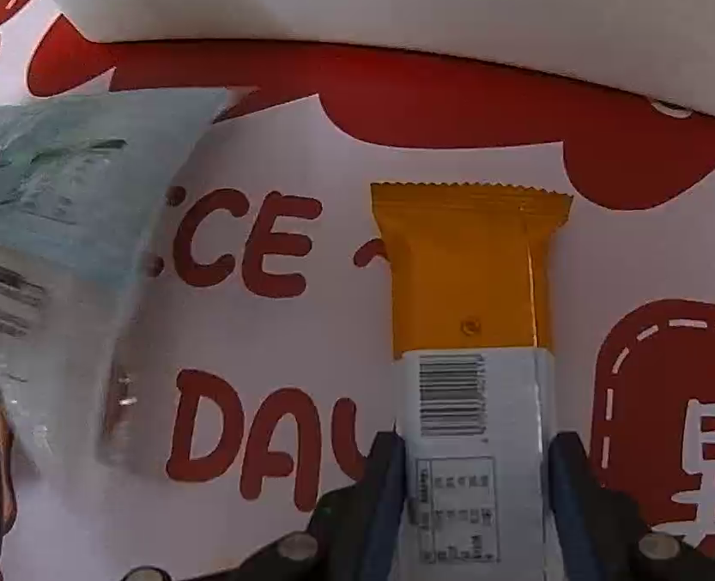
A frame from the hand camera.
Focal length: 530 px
the spot at pixel x=555, y=251 camera distance (millimeters): 141
measured depth of the spot at pixel x=378, y=119 (millimeters): 161
the spot at pixel x=556, y=252 or the spot at pixel x=231, y=100 farther away: spot at pixel x=231, y=100
